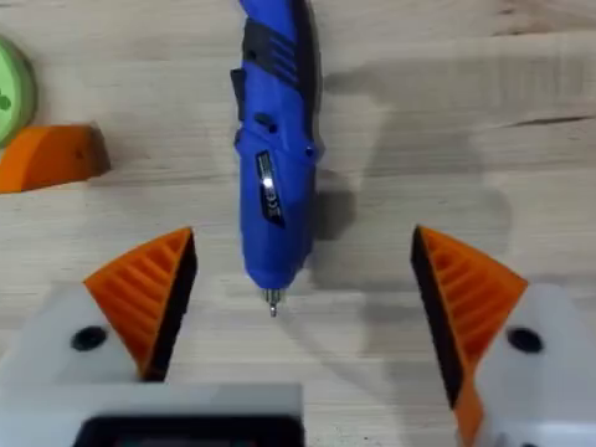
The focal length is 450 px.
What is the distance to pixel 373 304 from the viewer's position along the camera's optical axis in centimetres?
34.9

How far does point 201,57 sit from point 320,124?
0.098 m

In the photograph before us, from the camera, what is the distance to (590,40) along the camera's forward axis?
0.302 meters

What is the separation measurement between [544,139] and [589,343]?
0.248m

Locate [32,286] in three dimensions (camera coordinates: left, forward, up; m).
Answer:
(0.215, 0.367, -0.051)

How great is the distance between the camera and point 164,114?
33.2cm

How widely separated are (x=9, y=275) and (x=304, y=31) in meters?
0.300

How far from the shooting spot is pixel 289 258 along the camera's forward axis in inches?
12.03

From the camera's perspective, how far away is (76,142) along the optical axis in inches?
12.40

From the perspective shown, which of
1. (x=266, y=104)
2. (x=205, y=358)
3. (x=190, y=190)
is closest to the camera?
(x=266, y=104)

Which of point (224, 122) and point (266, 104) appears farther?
point (224, 122)

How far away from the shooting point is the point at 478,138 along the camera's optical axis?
0.320m

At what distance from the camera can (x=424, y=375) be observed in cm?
35.8

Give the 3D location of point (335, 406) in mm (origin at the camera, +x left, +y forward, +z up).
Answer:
(-30, 369, -148)

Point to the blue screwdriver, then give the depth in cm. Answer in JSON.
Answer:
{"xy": [273, 162], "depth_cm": 29.2}

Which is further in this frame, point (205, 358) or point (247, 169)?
point (205, 358)

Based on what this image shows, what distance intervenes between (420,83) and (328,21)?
3.02 inches

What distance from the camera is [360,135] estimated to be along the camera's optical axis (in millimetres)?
325
